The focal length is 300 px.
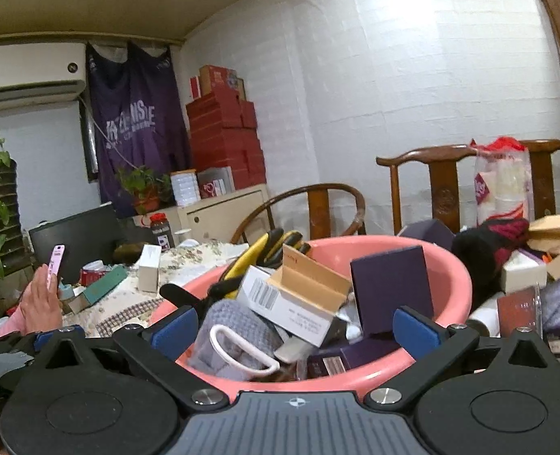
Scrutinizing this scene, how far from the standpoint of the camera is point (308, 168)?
1724 mm

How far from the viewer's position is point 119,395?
0.164ft

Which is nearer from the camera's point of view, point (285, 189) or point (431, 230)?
point (431, 230)

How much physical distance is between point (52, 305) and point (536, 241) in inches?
31.96

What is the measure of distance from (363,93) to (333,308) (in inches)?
55.63

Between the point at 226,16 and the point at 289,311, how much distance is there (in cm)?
213.3

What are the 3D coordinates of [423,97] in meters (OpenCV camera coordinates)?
(0.680, -0.631, 1.241)

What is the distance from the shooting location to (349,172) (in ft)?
5.187

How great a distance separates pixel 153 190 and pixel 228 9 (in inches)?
53.81

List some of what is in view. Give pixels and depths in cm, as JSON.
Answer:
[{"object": "pink basin", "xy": [457, 281], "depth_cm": 25.2}]

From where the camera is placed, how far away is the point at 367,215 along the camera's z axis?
5.164 feet

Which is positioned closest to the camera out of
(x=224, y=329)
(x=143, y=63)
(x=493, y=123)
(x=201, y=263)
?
(x=224, y=329)

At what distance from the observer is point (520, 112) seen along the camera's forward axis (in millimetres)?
1017

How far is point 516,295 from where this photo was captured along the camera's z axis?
0.213m

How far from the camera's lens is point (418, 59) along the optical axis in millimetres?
1194

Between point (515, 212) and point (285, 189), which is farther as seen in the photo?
point (285, 189)

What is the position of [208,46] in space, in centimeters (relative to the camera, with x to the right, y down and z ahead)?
(-52.4, -128.8, 184.0)

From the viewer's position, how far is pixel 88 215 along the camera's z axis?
122.5 centimetres
